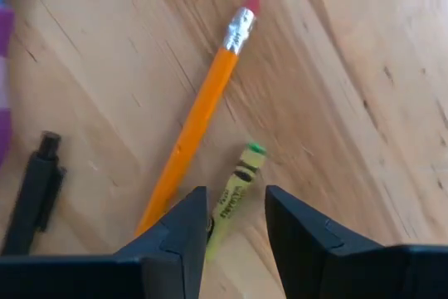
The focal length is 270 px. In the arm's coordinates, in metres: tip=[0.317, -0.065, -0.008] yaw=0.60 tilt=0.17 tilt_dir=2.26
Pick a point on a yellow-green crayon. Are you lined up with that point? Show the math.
Yellow-green crayon: at (236, 193)
Where the gripper would land: (235, 194)
Error right in the image ≈ 0.001 m
Error up in the image ≈ 0.001 m
Image right, in the arm's axes = (cos(yaw), sin(yaw)) = (cos(0.60), sin(0.60)) = (0.825, 0.565)
Image up, in the arm's axes = (-sin(yaw), cos(yaw)) = (-0.565, 0.825)
Move = error right × image right + error up × image up = 0.001 × (0.825, 0.565) + 0.001 × (-0.565, 0.825) = (0.000, 0.001) m
Goal = tip + move = (0.317, -0.065) + (0.000, 0.001) = (0.317, -0.064) m
Distance to move = √(0.000² + 0.001²) = 0.001 m
Lined up (within 0.02 m)? 0.001 < 0.02, so yes
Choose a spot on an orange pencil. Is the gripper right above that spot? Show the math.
Orange pencil: at (198, 124)
Where the gripper would land: (235, 194)
Error right in the image ≈ -0.015 m
Error up in the image ≈ 0.030 m
Image right, in the arm's axes = (cos(yaw), sin(yaw)) = (cos(0.60), sin(0.60)) = (0.825, 0.565)
Image up, in the arm's axes = (-sin(yaw), cos(yaw)) = (-0.565, 0.825)
Move = error right × image right + error up × image up = -0.015 × (0.825, 0.565) + 0.030 × (-0.565, 0.825) = (-0.029, 0.016) m
Goal = tip + move = (0.317, -0.065) + (-0.029, 0.016) = (0.288, -0.049) m
Distance to move = √((-0.029)² + 0.016²) = 0.033 m
Lined up (within 0.02 m)? 0.033 ≥ 0.02, so no
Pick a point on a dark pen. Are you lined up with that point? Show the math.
Dark pen: at (34, 193)
Where the gripper would land: (235, 194)
Error right in the image ≈ -0.080 m
Error up in the image ≈ 0.002 m
Image right, in the arm's axes = (cos(yaw), sin(yaw)) = (cos(0.60), sin(0.60)) = (0.825, 0.565)
Image up, in the arm's axes = (-sin(yaw), cos(yaw)) = (-0.565, 0.825)
Move = error right × image right + error up × image up = -0.080 × (0.825, 0.565) + 0.002 × (-0.565, 0.825) = (-0.067, -0.044) m
Goal = tip + move = (0.317, -0.065) + (-0.067, -0.044) = (0.250, -0.109) m
Distance to move = √((-0.067)² + (-0.044)²) = 0.080 m
Lined up (within 0.02 m)? 0.080 ≥ 0.02, so no
